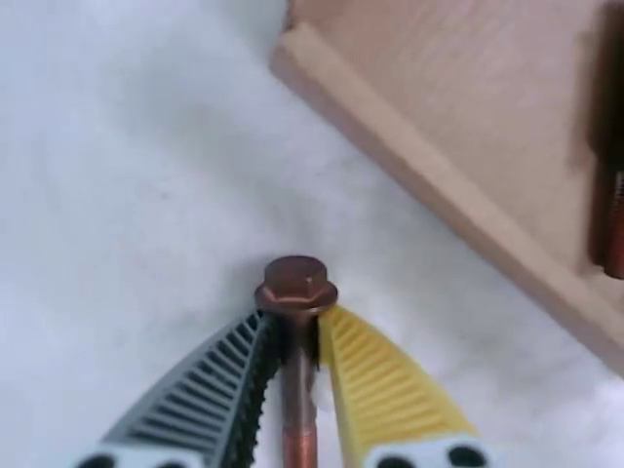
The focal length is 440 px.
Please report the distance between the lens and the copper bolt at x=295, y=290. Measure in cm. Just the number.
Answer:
11.5
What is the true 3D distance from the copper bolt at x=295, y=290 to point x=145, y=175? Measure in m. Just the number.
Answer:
0.049
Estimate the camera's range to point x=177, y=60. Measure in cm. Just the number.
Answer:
10.9
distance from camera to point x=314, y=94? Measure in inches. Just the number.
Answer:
4.4
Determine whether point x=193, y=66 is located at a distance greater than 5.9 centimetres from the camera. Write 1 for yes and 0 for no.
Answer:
1
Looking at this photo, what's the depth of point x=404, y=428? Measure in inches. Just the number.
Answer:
3.3
